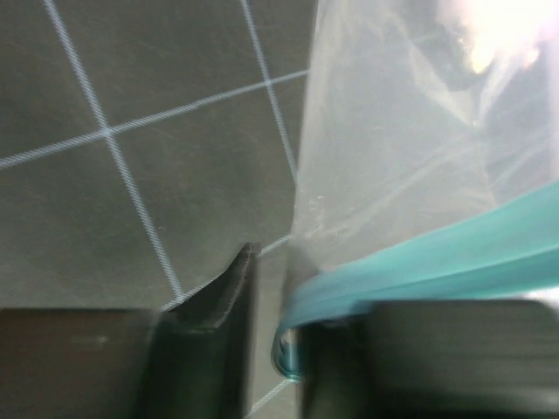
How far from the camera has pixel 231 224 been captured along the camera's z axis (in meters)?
0.229

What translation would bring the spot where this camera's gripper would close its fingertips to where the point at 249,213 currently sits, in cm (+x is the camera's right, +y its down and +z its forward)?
(-1.8, -1.7, 8.7)

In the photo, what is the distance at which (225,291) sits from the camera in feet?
0.303

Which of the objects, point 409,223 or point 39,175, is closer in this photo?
point 39,175

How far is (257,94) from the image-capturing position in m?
0.230

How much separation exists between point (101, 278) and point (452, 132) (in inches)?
12.07

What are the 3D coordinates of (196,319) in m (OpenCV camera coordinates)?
(-0.017, 0.023, 0.071)

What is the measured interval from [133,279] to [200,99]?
11.5 cm

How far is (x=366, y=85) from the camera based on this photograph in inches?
10.78

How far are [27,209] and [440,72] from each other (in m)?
0.326

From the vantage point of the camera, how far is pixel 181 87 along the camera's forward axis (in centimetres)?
20.2

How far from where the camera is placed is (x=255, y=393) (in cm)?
25.4

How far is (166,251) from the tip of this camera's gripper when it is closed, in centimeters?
8.8

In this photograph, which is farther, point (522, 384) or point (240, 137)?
point (240, 137)

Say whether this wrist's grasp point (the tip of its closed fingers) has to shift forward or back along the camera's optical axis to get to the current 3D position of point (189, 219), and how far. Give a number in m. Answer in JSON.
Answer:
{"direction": "forward", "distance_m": 0.063}

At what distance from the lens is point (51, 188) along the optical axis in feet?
0.563

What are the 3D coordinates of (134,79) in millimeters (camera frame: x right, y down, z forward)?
(-81, -73, 188)

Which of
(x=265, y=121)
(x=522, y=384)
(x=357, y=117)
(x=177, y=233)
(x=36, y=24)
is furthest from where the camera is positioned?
(x=357, y=117)

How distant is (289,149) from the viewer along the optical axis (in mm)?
249

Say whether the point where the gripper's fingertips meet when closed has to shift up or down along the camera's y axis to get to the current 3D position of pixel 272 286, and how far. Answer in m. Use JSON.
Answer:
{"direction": "down", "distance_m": 0.037}

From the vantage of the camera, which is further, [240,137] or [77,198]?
[240,137]

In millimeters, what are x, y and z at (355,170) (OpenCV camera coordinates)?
(60, -33, 276)

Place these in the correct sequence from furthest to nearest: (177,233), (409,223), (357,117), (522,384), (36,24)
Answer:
(409,223)
(357,117)
(177,233)
(36,24)
(522,384)

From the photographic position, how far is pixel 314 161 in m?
0.259

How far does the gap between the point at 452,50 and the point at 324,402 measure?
336mm

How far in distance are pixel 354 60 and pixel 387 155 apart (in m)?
0.081

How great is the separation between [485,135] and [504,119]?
3.2cm
